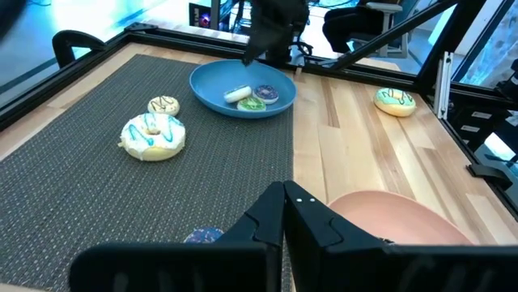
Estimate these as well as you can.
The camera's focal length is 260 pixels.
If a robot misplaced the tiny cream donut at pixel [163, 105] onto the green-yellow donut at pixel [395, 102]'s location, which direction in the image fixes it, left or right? left
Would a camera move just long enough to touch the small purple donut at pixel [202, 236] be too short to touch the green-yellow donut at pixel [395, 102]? yes
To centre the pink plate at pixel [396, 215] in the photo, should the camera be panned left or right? right
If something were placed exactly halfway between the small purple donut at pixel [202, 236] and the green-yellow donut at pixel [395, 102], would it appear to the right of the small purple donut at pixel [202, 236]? yes
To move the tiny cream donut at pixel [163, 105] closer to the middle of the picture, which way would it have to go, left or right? right
